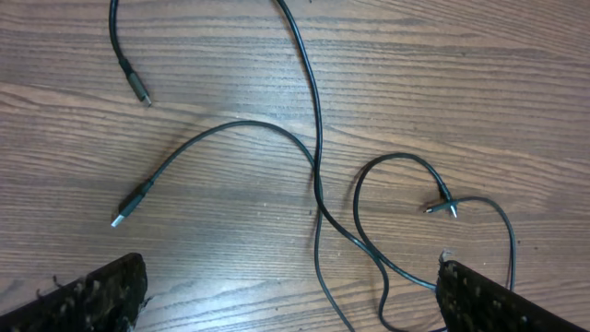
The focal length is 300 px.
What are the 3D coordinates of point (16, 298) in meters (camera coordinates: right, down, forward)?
(-0.239, 0.112, 0.254)

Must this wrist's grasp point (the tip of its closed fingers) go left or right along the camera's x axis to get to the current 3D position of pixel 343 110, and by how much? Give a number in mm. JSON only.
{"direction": "right", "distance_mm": 48}

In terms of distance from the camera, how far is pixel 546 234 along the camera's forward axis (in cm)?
38.6

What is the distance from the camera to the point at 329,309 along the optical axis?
1.071 ft

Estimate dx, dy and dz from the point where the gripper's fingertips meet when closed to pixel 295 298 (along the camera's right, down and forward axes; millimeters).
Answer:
(0, 105, 220)

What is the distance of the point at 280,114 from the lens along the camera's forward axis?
11.22 inches

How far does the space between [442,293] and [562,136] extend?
0.406m

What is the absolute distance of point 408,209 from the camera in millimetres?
332

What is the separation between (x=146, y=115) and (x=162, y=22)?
80 millimetres

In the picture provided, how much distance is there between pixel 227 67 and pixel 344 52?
11.3 centimetres

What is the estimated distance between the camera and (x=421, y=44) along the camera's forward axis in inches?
12.16

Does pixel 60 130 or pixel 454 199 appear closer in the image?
pixel 60 130

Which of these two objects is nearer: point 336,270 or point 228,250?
point 228,250

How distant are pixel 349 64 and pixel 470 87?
146 millimetres

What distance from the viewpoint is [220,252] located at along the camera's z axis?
0.290m

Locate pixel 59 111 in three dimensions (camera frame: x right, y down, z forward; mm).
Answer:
(-194, -45, 243)

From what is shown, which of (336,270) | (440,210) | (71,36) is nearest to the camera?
(71,36)

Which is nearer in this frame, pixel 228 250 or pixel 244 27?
pixel 244 27

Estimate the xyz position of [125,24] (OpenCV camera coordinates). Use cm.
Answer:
(-14.1, -11.8, 24.5)

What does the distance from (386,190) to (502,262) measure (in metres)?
0.197

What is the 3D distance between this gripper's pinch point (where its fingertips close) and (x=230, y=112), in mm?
206

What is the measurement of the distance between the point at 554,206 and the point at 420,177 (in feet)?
0.676

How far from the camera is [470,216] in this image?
35.3cm

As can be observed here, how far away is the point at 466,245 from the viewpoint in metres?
0.358

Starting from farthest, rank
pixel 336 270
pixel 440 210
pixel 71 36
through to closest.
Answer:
pixel 440 210 → pixel 336 270 → pixel 71 36

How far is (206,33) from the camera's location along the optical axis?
261 millimetres

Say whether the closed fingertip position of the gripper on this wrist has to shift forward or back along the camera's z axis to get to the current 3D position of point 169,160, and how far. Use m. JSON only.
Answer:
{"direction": "forward", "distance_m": 0.170}
